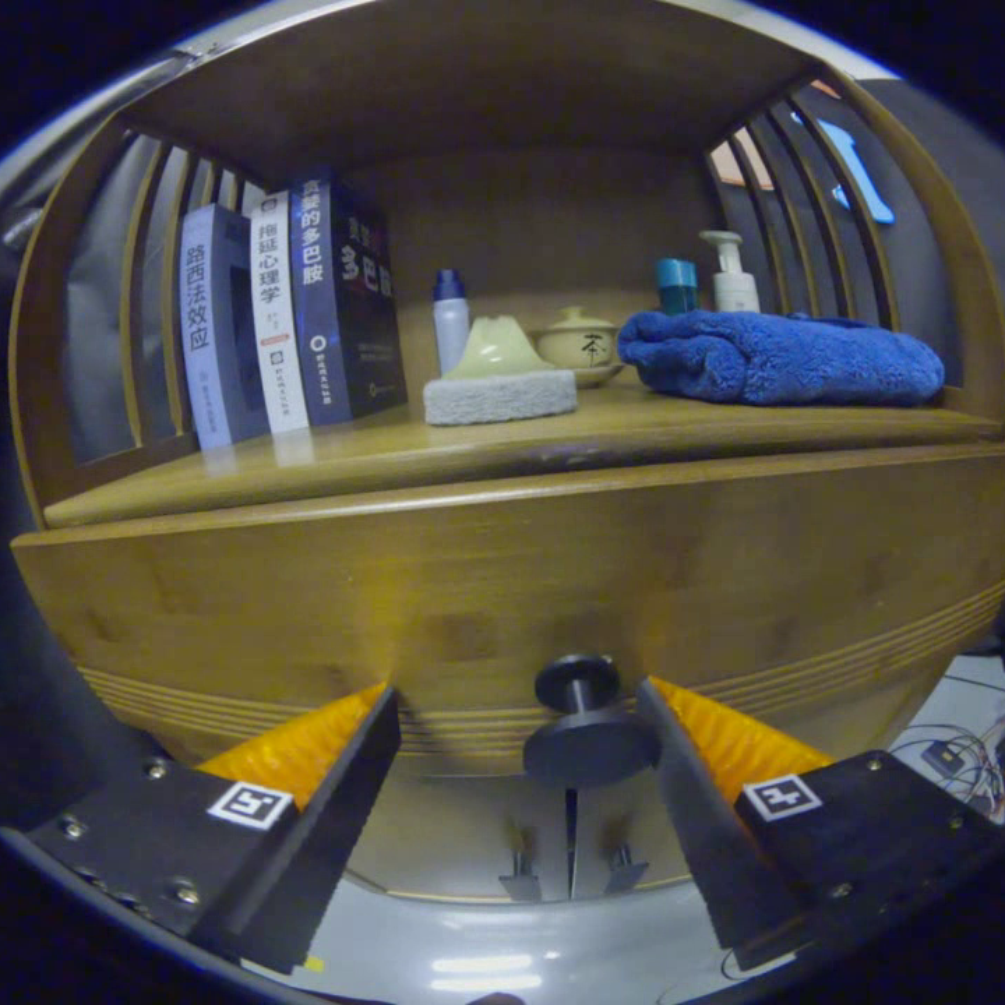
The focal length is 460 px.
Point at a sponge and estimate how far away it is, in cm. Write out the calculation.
Position in the image: (462, 399)
Edges: (425, 403), (575, 391)
Span in the image = sqrt((575 - 425)^2 + (403 - 391)^2) = 150 px
True span ≈ 6.8 cm
Depth = focal length * true span / span in the image = 460 * 6.8 / 150 = 20.9 cm
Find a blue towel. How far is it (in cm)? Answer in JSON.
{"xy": [748, 358], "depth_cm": 17.9}
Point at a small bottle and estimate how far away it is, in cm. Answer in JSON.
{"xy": [450, 295], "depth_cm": 34.9}
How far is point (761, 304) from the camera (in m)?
0.37
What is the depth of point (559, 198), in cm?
39.1
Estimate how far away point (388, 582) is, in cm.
12.6
